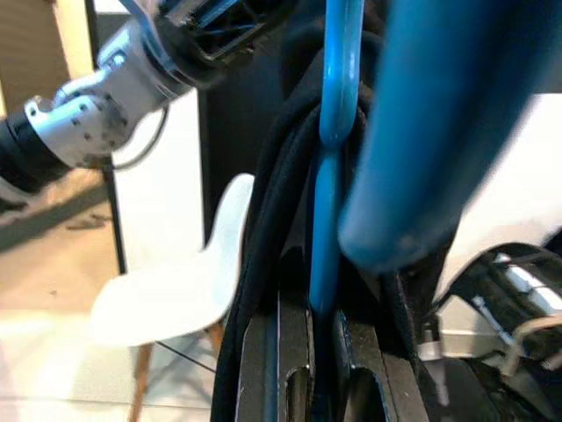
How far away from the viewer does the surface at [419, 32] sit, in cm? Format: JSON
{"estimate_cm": 5.2}
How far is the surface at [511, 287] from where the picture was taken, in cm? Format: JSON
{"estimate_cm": 61.3}
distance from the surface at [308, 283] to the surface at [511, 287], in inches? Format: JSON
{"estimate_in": 26.8}
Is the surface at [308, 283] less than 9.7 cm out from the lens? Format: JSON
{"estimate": true}
